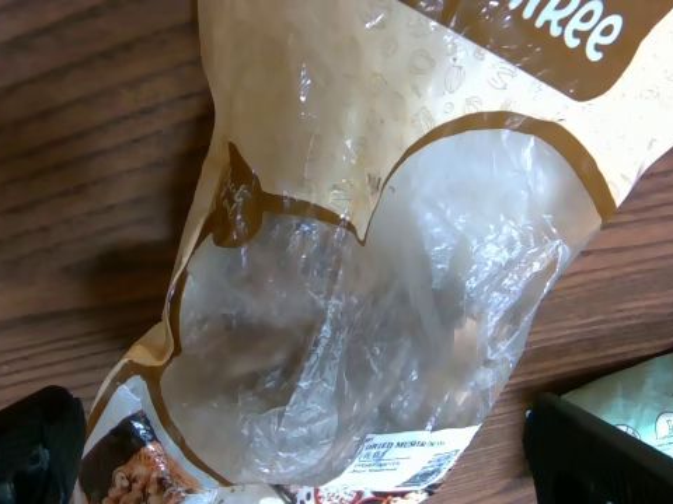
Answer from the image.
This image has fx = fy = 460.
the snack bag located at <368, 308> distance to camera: 11.2 cm
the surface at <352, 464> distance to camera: 13.4 cm
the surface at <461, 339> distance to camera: 13.7 cm
